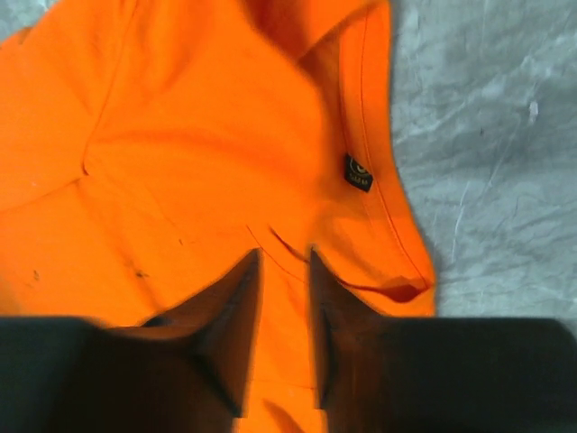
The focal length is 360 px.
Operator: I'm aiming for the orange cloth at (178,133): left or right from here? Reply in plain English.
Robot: To line up with the orange cloth at (178,133), the gripper must shift left.
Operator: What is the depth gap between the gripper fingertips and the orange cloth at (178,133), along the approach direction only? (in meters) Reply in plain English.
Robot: The orange cloth at (178,133) lies ahead of the gripper tips, along the gripper axis, by 0.090 meters.
